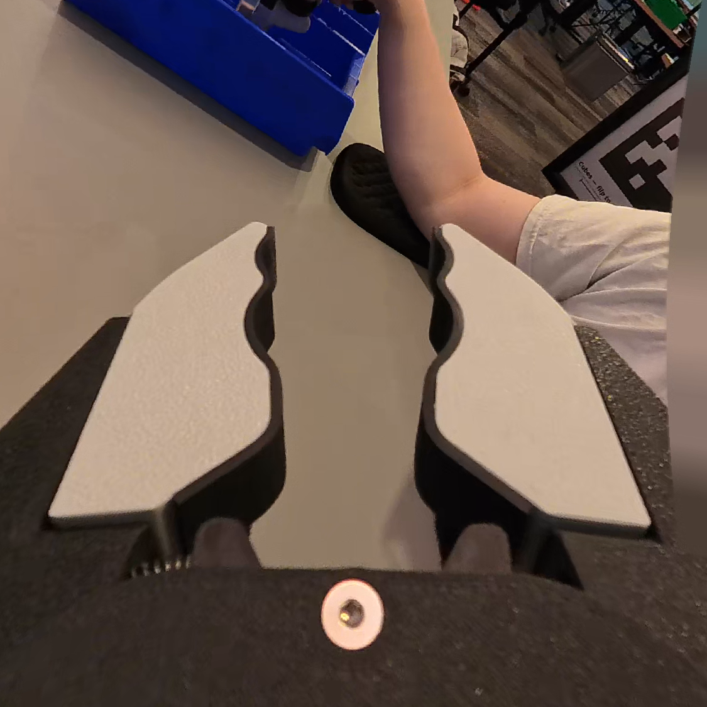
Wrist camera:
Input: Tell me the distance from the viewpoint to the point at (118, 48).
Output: about 43.3cm
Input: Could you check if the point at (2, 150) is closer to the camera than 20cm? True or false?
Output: false
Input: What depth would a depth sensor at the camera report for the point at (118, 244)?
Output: about 37.2cm
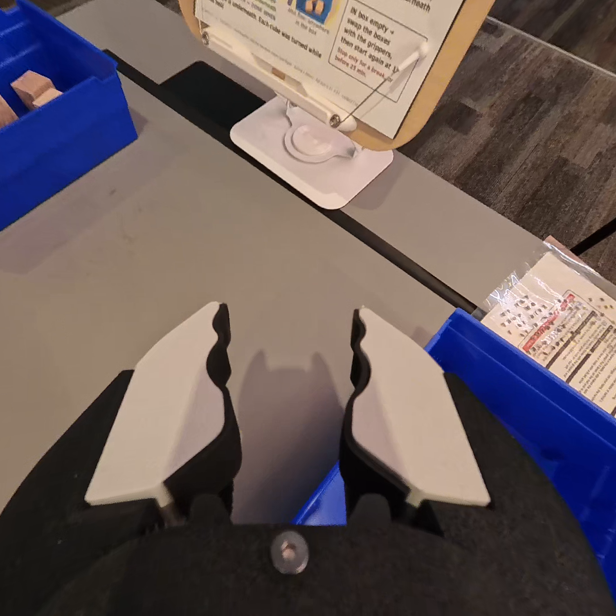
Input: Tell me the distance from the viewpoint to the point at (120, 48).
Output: about 58.6cm
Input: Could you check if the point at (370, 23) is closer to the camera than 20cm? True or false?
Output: false
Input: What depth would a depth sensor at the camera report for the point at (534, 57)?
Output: about 202.4cm
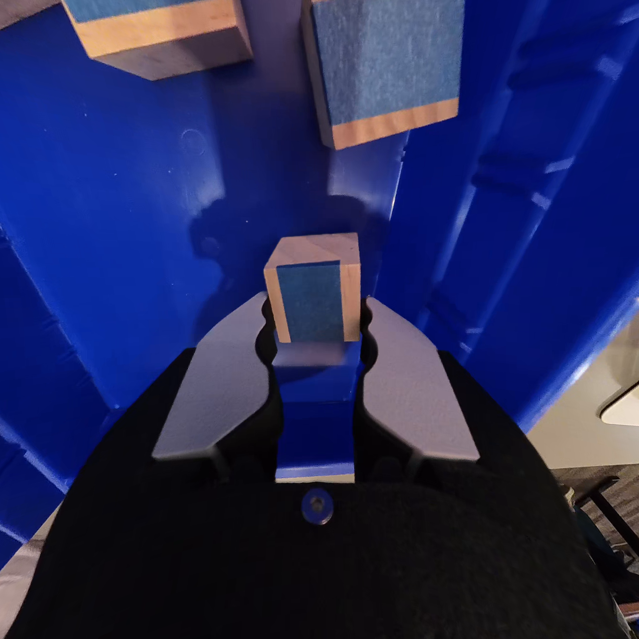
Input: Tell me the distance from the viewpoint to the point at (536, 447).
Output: about 37.2cm
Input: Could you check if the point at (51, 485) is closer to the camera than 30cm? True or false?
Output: true
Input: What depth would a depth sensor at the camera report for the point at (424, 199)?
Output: about 10.9cm
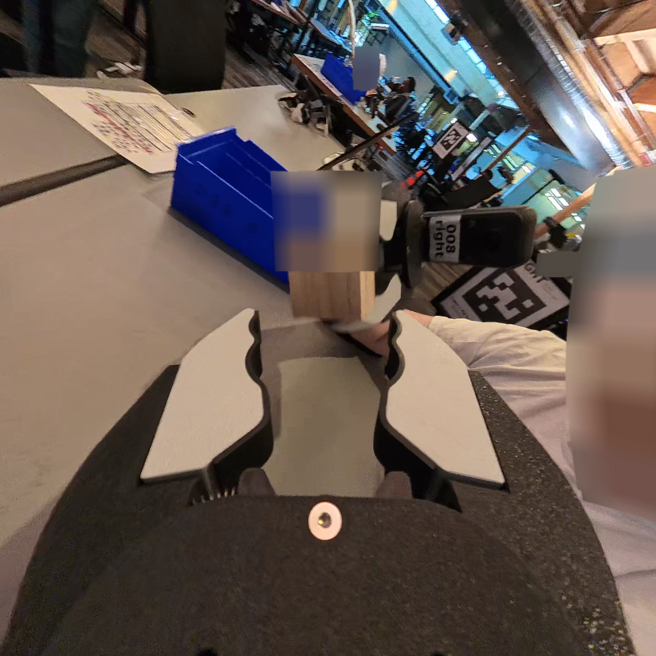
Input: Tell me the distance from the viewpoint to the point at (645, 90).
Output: about 416.5cm
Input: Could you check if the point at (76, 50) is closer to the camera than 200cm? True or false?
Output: true
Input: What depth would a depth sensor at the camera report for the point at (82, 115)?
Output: about 45.5cm
